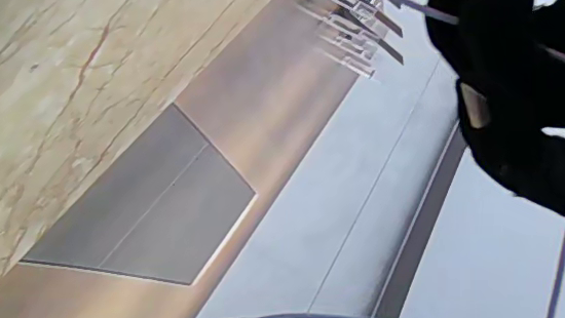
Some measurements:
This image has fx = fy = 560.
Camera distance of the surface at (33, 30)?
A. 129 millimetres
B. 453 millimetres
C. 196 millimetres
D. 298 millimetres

D. 298 millimetres

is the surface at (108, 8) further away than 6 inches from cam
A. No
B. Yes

B. Yes

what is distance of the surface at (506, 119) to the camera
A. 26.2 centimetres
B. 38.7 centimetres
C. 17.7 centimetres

C. 17.7 centimetres

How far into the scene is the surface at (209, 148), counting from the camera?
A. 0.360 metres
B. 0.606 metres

B. 0.606 metres

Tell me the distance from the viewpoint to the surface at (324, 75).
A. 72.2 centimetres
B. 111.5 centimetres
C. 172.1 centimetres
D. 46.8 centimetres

A. 72.2 centimetres

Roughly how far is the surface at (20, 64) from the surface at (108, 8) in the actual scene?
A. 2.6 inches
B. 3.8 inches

A. 2.6 inches

